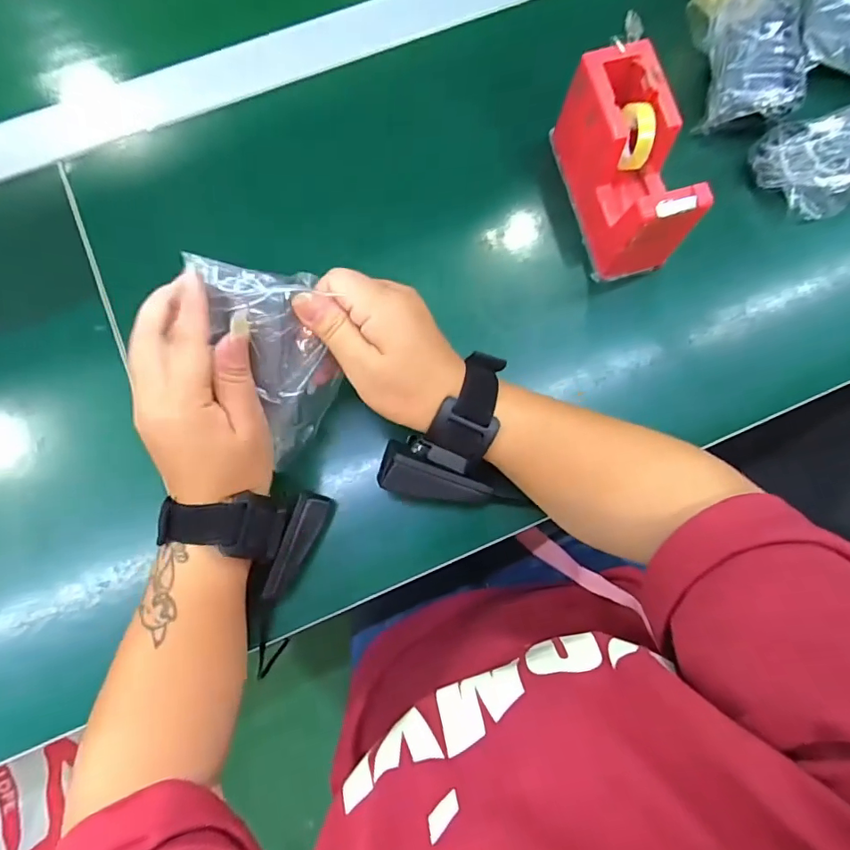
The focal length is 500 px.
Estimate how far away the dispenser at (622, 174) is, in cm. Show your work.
Edges: (593, 50), (662, 266)
Real span: about 16.0 cm
Span in pixels = sqrt((662 - 593)^2 + (266 - 50)^2) = 227 px
Depth = focal length * real span / span in pixels = 500 * 16.0 / 227 = 35.2 cm
